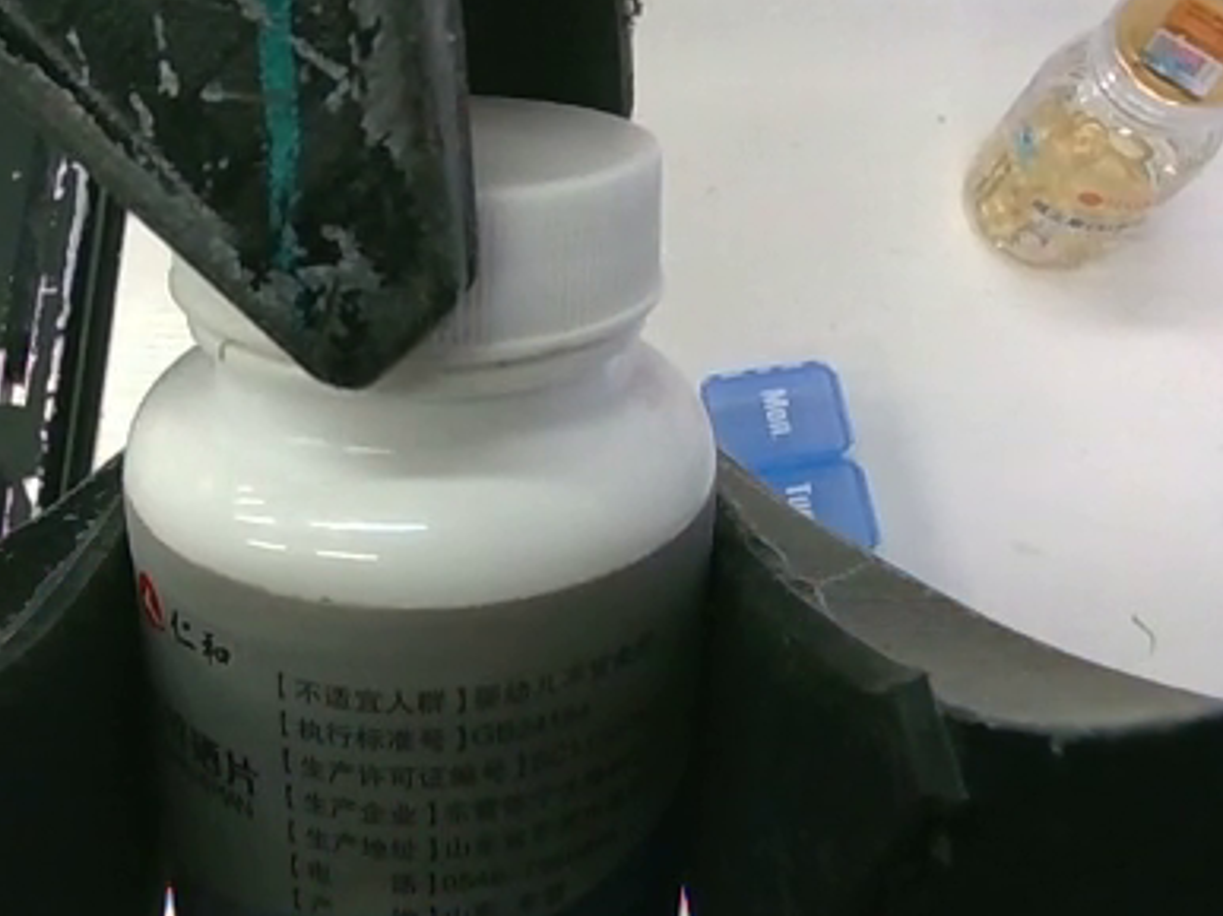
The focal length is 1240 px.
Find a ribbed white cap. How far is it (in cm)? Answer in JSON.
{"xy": [565, 179], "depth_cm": 8.8}
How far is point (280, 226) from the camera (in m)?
0.076
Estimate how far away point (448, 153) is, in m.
0.073
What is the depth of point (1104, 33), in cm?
31.3
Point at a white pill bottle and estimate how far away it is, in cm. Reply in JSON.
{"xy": [426, 584], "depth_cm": 8.5}
